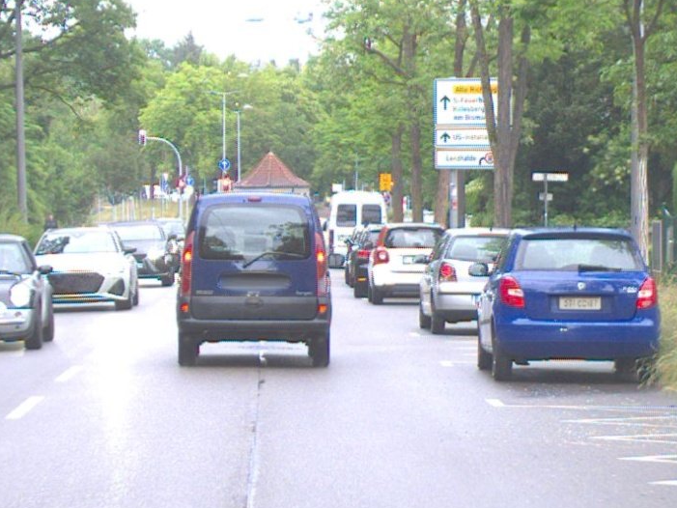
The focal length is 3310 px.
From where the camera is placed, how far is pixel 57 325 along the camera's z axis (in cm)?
4078

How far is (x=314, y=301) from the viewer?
111 feet

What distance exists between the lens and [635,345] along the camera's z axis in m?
31.5

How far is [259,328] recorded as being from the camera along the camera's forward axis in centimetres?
3381

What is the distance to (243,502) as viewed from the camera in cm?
1795

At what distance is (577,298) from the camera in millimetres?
31300
